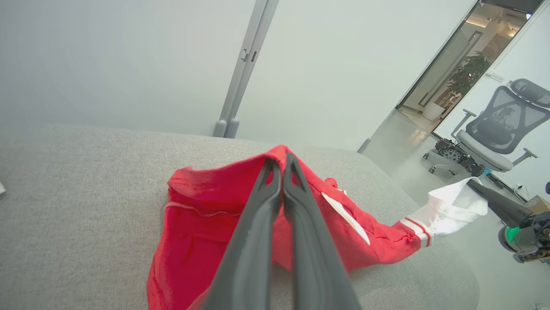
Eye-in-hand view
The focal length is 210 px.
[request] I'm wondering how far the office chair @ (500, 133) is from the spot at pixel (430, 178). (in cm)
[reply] 72.4 centimetres
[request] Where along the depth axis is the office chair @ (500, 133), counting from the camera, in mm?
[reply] 1732 millimetres
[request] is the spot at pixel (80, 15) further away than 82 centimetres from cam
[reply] nope
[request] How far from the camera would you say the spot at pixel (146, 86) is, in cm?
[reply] 56.0 centimetres
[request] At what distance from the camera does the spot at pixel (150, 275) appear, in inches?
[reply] 8.0 inches
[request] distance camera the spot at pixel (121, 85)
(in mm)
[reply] 531 millimetres
